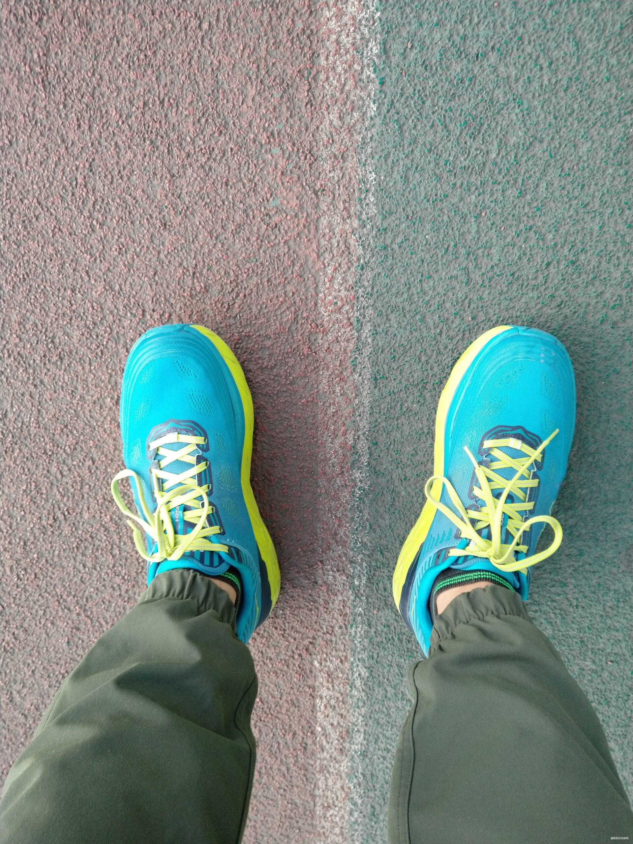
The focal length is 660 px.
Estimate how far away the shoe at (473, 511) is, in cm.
56.9
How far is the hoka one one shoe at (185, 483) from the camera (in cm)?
57.6
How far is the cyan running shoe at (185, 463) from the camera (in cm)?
57.6
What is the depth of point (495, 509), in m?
0.51
